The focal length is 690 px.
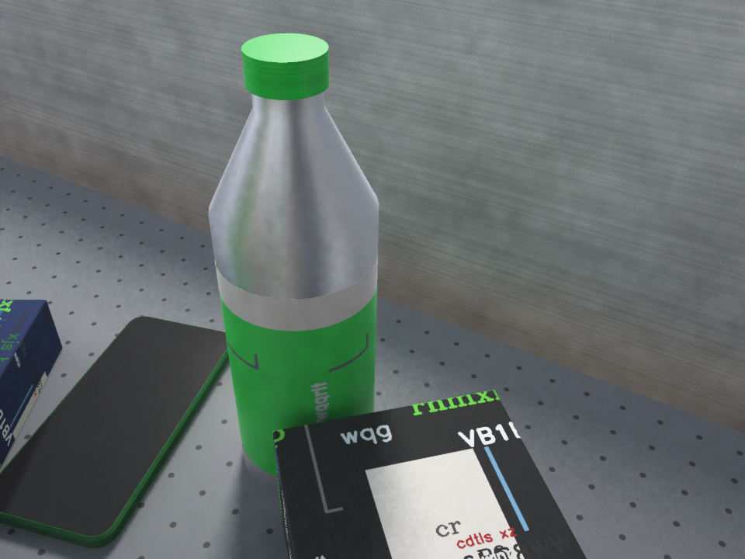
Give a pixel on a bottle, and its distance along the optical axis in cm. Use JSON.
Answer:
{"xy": [294, 255], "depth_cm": 25.2}

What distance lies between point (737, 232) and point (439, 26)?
8.26 inches

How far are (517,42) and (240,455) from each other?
27.6 cm

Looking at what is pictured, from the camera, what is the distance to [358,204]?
262mm

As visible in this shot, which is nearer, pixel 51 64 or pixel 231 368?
pixel 231 368

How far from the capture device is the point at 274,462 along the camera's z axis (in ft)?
1.07

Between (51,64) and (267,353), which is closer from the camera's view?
(267,353)

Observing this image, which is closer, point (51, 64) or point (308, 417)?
point (308, 417)

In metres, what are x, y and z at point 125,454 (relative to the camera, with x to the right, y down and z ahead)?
(-0.124, 0.088, 0.349)

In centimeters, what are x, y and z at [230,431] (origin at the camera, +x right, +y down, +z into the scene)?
(-7.6, 8.1, 37.3)

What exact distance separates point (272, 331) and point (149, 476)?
12.2 centimetres

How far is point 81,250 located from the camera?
505 mm

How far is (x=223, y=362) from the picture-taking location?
406mm

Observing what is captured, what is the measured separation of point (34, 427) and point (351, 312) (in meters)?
0.21

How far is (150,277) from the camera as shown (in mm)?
481

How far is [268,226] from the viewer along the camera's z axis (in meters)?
0.25

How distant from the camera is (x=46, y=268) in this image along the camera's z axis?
48.7cm

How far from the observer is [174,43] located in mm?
536
